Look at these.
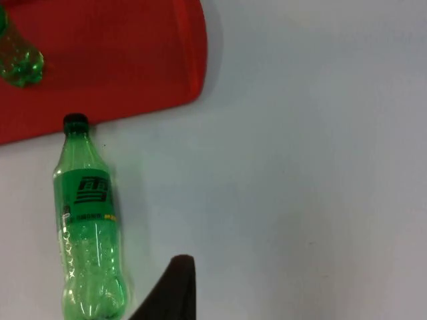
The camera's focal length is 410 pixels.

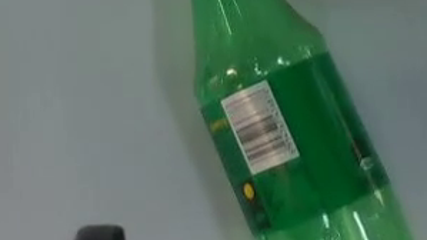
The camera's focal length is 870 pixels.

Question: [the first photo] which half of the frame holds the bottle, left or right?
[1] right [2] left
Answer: [2]

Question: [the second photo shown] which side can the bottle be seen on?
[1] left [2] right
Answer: [2]

